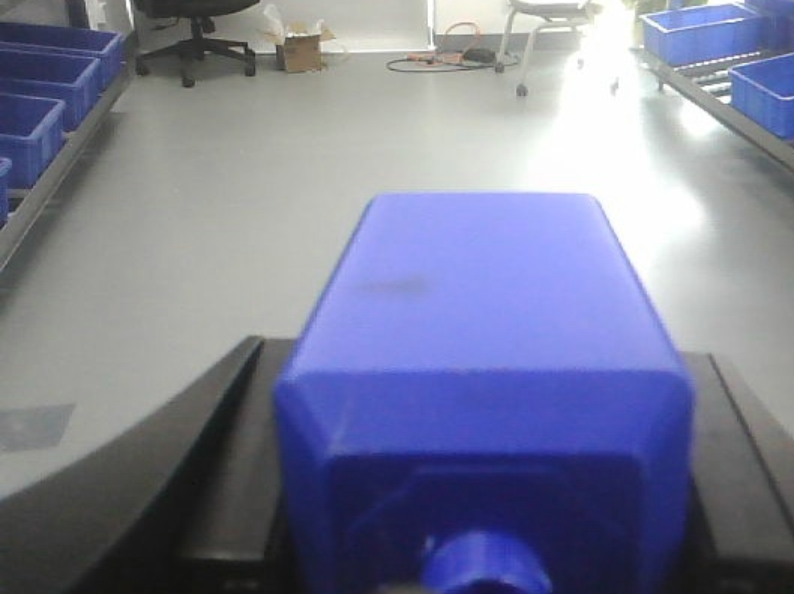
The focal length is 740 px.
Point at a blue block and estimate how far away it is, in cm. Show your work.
Pixel: (485, 396)
Endpoints: (276, 411), (691, 411)
Size in the image = 691 - 276 = 415 px
Real size ≈ 4.2 cm
Distance from the camera = focal length * real size / size in the image = 740 * 4.2 / 415 = 7.5 cm
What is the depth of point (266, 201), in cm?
252.0
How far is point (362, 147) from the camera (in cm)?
297.2
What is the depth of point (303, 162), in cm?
282.6
